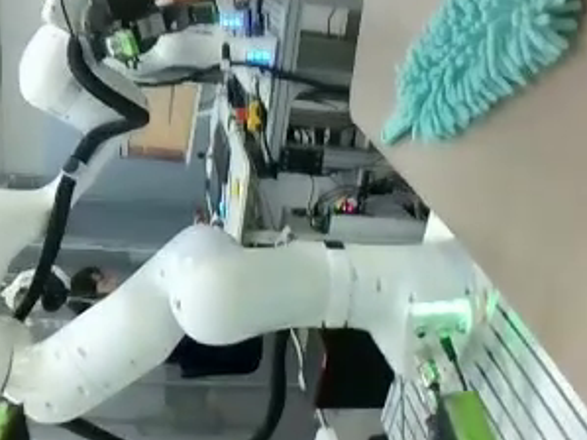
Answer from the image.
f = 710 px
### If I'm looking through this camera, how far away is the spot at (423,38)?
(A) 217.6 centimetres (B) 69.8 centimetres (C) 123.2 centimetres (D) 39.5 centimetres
B

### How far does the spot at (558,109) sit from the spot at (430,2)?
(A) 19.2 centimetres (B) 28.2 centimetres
B

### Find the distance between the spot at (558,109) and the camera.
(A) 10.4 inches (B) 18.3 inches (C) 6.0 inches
B

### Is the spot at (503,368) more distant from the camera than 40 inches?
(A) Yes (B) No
B

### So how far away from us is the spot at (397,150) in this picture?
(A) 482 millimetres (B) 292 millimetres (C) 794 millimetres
C

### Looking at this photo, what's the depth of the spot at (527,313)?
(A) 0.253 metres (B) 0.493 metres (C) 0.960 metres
B

